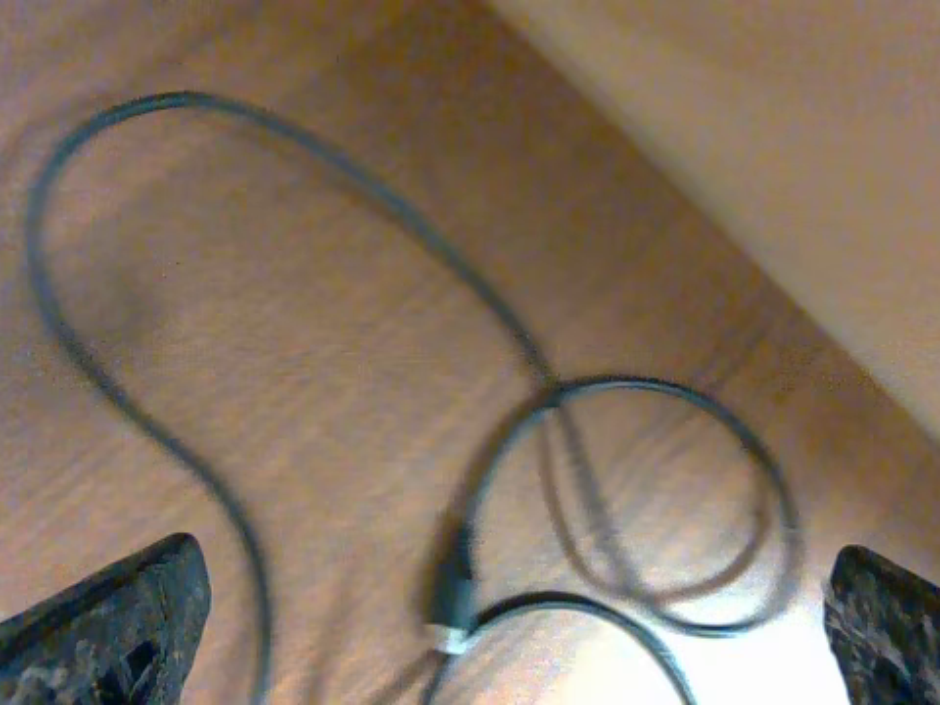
Q1. After a 9 centimetres push forward along its pointing axis, is the end effector still shy of the black plug? Answer yes or no.
A1. yes

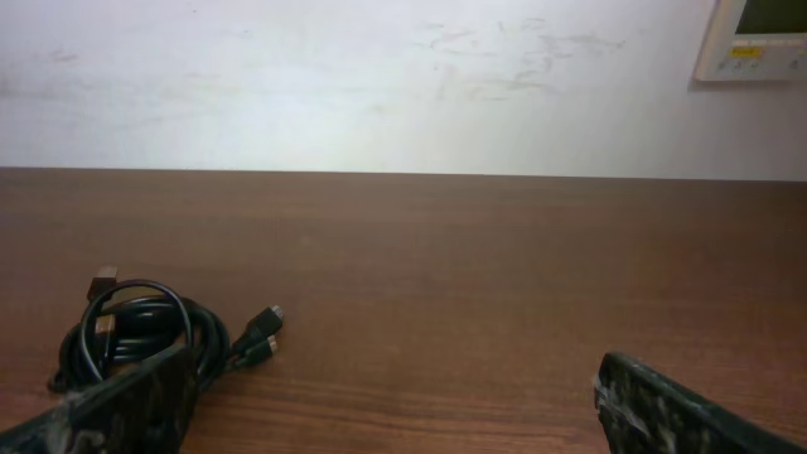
Q2. After a 10 centimetres push forward along its pointing axis, is the end effector still shy of the black plug at (265, 325)? Answer yes or no.
A2. yes

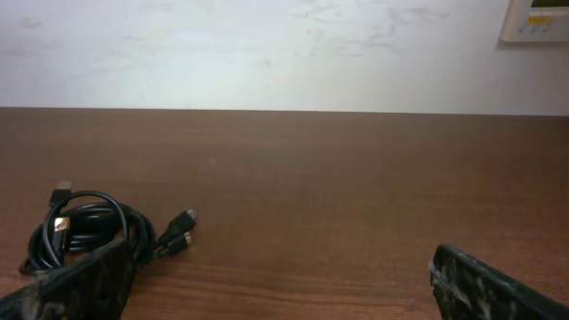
Q3. After a 10 centimetres push forward along its pointing axis, is the end effector still shy of the black plug at (182, 224)? Answer yes or no.
A3. yes

